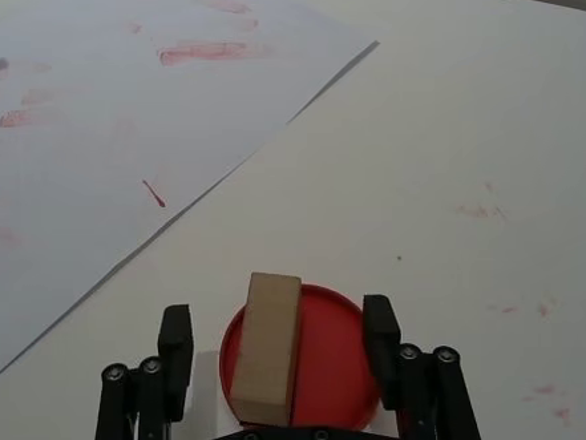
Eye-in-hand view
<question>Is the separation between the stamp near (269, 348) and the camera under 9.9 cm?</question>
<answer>No.</answer>
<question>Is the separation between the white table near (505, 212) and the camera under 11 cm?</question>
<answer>No.</answer>
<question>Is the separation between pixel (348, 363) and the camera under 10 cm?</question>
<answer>No.</answer>
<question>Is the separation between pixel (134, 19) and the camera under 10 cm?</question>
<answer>No.</answer>
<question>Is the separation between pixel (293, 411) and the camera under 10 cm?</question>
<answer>No.</answer>
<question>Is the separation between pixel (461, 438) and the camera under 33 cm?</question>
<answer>Yes.</answer>
